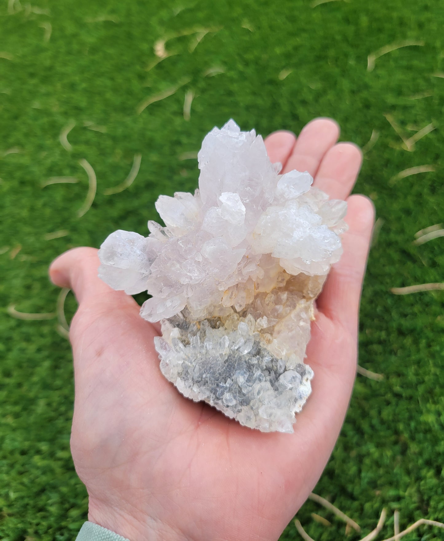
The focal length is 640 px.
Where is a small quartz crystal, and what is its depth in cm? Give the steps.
Location: (235, 280)
Endpoints: (231, 120), (235, 419)
Span in pixels = √((235 - 231)² + (419 - 120)²) = 299 px
True span ≈ 10.2 cm
Depth = focal length · true span / span in pixels = 640 · 10.2 / 299 = 21.8 cm
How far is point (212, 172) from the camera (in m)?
0.219
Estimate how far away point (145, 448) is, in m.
0.214
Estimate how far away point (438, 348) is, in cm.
28.7
